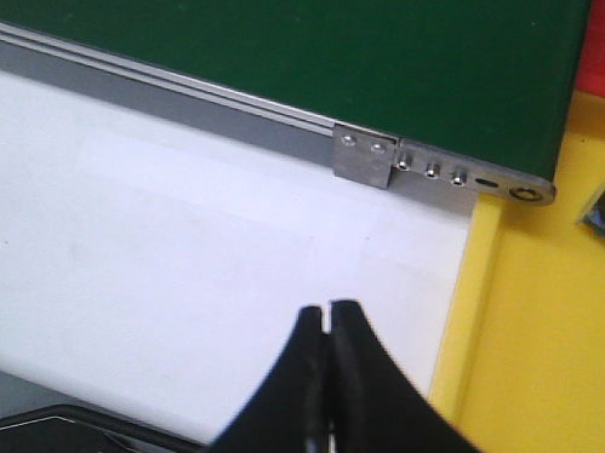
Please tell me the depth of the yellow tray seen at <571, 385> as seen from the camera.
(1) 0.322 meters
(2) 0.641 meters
(1) 0.322 meters

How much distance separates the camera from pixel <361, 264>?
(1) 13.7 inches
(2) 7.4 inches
(1) 13.7 inches

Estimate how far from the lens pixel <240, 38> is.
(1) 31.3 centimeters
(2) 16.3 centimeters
(1) 31.3 centimeters

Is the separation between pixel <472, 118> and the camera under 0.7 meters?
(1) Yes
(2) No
(1) Yes

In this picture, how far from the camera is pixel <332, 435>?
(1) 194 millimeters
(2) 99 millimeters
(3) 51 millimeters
(2) 99 millimeters

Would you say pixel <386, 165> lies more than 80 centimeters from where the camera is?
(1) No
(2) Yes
(1) No

